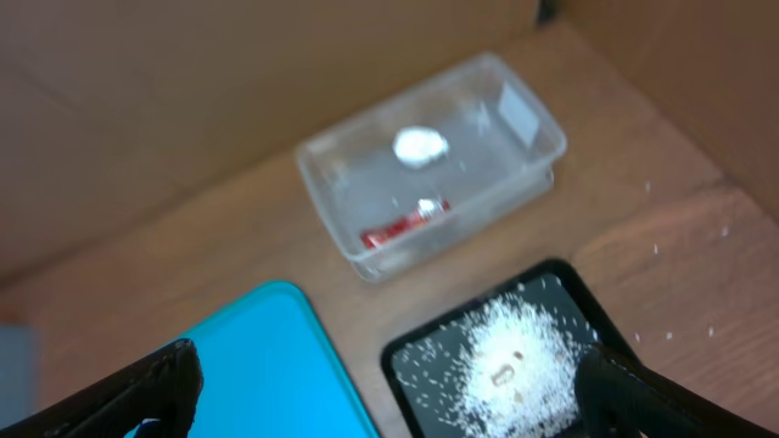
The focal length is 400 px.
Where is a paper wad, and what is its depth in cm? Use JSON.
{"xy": [419, 145], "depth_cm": 60.1}
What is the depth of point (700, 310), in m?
0.491
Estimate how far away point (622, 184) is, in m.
0.573
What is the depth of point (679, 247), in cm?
52.6
